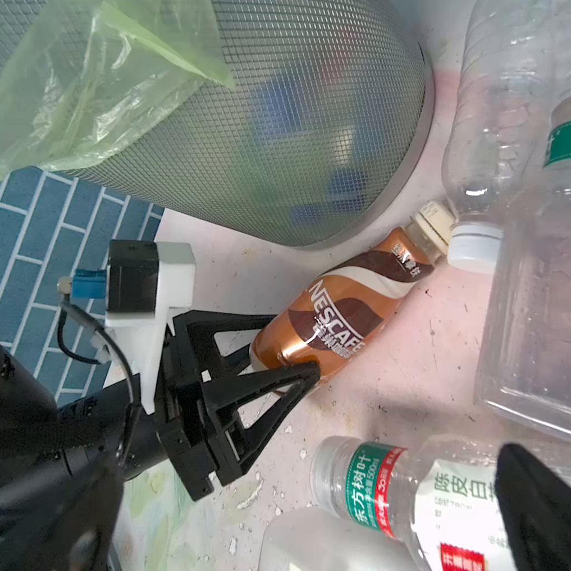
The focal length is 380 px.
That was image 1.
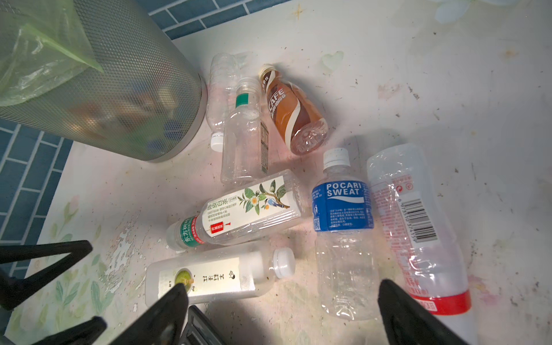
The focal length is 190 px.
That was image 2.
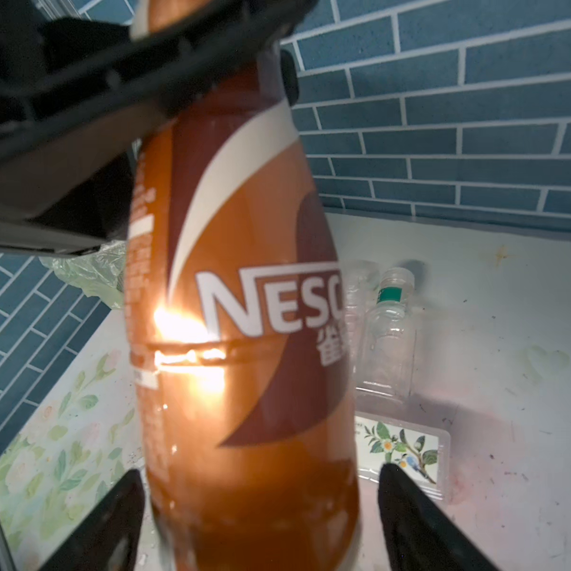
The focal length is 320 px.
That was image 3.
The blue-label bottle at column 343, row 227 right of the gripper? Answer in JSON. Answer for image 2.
{"estimate": true}
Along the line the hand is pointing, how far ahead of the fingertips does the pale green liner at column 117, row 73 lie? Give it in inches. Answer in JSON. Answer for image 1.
{"estimate_in": 4.4}
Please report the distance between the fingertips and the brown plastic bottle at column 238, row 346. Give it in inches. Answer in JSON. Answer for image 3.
{"estimate_in": 1.9}
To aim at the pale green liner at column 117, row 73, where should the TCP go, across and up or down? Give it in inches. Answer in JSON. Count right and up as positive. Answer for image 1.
{"right_in": -3.0, "up_in": 3.1}
